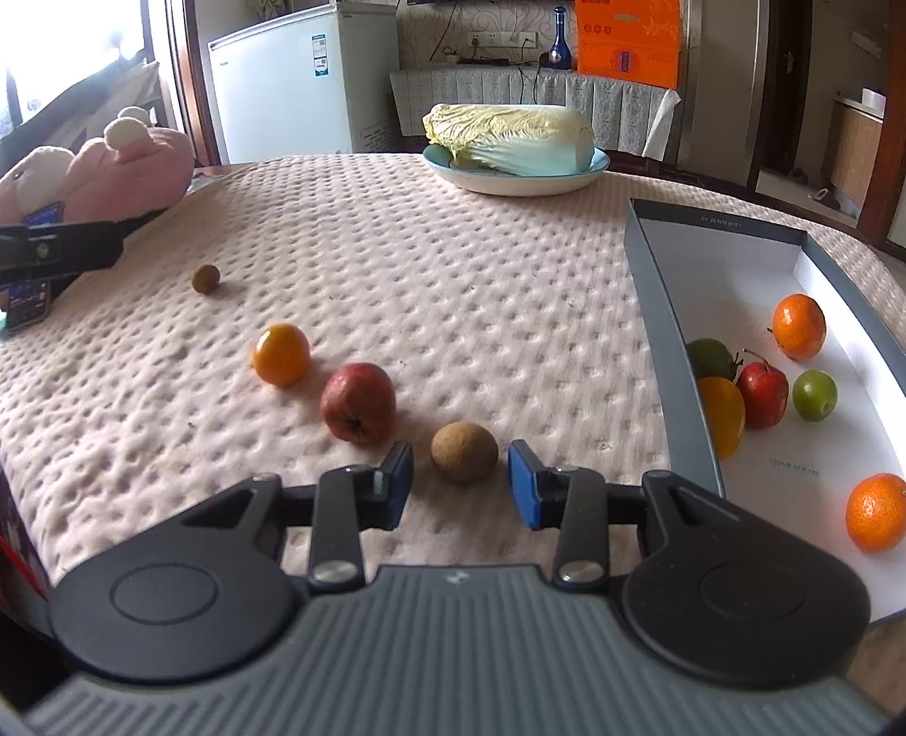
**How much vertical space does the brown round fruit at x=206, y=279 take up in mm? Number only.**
17

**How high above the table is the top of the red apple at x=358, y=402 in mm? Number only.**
29

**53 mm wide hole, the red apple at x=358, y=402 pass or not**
yes

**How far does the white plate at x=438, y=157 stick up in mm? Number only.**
27

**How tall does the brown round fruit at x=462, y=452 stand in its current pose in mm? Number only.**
21

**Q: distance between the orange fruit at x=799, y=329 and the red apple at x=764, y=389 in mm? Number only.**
72

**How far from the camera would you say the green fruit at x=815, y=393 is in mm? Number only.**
157

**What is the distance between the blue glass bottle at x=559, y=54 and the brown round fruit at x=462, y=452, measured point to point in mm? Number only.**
1982

